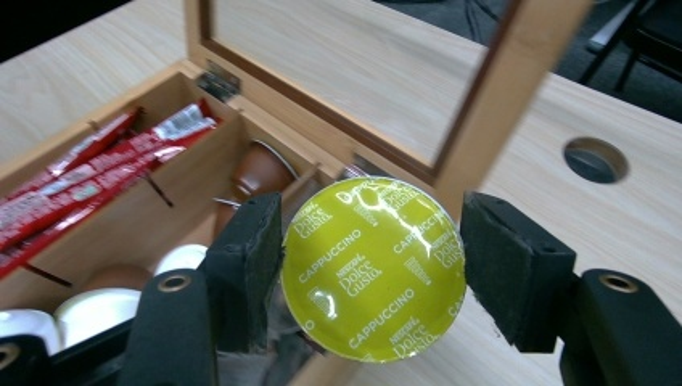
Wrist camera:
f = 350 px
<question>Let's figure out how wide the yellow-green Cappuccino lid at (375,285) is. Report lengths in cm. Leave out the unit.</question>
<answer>4.5</answer>
